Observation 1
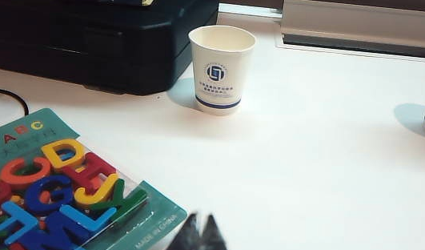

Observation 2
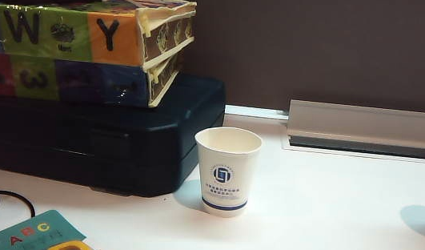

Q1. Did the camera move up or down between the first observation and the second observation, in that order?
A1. up

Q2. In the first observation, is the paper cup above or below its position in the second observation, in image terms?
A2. above

